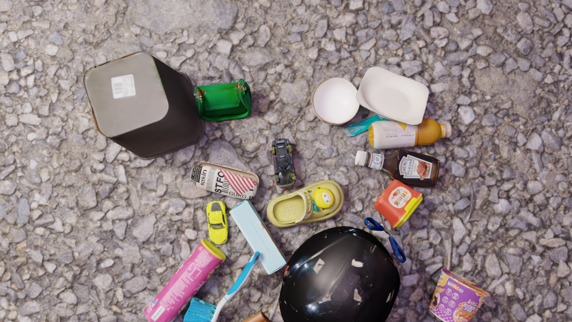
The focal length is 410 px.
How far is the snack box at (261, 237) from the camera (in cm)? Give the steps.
Edge pixels: (238, 204), (279, 269)
Physical size ≈ 18.1 cm
Apparent size = sqrt((279 - 238)^2 + (269 - 204)^2) = 77 px
Distance = focal length * physical size / apparent size = 410 * 18.1 / 77 = 96.4 cm
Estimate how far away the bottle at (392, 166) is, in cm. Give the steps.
Edge pixels: (355, 156), (439, 173)
Physical size ≈ 20.6 cm
Apparent size = sqrt((439 - 355)^2 + (173 - 156)^2) = 86 px
Distance = focal length * physical size / apparent size = 410 * 20.6 / 86 = 98.2 cm
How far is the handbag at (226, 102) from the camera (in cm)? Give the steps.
Edge pixels: (195, 100), (251, 100)
Physical size ≈ 13.2 cm
Apparent size = 251 - 195 = 56 px
Distance = focal length * physical size / apparent size = 410 * 13.2 / 56 = 96.6 cm
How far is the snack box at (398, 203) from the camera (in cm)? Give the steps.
Edge pixels: (419, 192), (392, 227)
Physical size ≈ 10.6 cm
Apparent size = sqrt((419 - 392)^2 + (227 - 192)^2) = 44 px
Distance = focal length * physical size / apparent size = 410 * 10.6 / 44 = 98.8 cm
